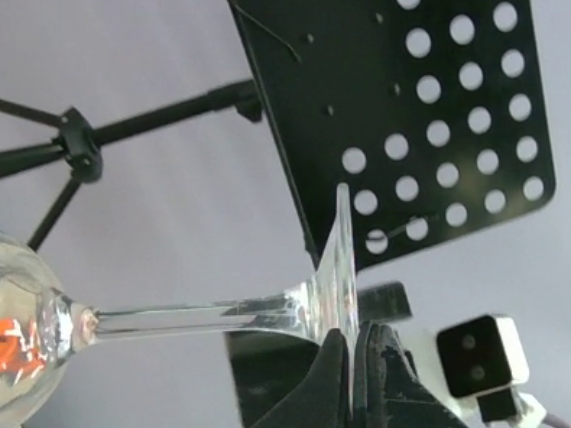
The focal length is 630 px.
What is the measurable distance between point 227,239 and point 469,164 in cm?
37.5

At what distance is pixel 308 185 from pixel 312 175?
0.010 meters

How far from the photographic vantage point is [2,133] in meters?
0.856

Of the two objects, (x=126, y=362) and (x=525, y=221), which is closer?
(x=525, y=221)

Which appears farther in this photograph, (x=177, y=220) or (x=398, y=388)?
(x=177, y=220)

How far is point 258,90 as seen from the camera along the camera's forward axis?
0.556 meters

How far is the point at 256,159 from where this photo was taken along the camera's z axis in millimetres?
850

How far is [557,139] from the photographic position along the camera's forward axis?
0.802 metres

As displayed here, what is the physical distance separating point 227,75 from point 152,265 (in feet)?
0.894

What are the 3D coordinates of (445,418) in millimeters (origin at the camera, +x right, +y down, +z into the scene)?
(23, 29, 85)

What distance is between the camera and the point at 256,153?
849 millimetres

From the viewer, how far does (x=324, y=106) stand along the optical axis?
57.4 cm

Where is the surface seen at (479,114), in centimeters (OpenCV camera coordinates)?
(18.8, -9.6, 59.3)

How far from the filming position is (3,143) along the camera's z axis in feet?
2.812

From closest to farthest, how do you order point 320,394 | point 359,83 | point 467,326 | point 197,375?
point 320,394 < point 467,326 < point 359,83 < point 197,375

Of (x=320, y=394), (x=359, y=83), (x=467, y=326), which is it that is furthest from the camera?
(x=359, y=83)

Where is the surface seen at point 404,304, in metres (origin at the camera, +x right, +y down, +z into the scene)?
(0.066, 0.050, 0.339)

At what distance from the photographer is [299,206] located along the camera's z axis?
1.925 ft

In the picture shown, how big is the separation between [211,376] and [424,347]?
1.909 ft

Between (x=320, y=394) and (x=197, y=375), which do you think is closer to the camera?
(x=320, y=394)

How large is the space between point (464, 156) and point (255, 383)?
36.7cm

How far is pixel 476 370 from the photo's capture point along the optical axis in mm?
342

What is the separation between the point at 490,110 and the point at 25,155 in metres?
0.426
